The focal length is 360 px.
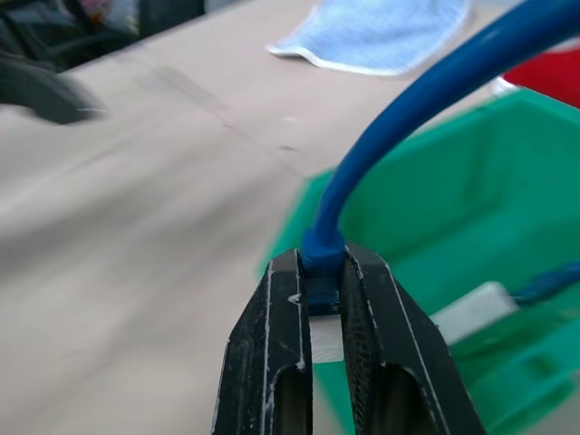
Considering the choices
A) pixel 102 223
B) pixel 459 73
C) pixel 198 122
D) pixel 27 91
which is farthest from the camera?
pixel 198 122

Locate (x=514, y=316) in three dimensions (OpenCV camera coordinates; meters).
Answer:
(0.112, 0.049, 0.173)

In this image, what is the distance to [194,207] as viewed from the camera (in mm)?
299

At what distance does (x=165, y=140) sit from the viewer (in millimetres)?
386

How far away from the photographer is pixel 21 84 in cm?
16.9

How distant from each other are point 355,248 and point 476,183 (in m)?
0.145

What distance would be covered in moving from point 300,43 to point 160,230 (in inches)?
12.76

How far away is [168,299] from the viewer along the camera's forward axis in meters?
0.232

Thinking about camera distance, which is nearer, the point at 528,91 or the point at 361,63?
the point at 528,91

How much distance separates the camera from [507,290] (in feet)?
0.611

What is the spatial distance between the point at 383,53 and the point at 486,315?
33.8 cm

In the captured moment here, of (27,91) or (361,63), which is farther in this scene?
(361,63)

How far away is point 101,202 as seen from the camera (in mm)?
325

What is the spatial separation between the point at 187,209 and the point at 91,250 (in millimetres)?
80

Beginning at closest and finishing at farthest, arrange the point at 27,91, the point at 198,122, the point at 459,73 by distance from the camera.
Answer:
the point at 459,73, the point at 27,91, the point at 198,122

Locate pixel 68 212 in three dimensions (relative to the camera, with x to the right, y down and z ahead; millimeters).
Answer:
(-198, -4, 323)

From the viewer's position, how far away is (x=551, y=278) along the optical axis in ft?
0.586

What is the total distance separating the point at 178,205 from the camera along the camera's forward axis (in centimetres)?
30.5

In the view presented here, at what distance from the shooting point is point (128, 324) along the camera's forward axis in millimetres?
223

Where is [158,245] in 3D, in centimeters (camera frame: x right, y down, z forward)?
(-9.7, 2.2, 27.3)

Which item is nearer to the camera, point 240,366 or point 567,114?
point 240,366

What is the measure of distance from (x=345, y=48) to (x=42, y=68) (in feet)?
1.163

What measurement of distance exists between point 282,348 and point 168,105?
17.29 inches
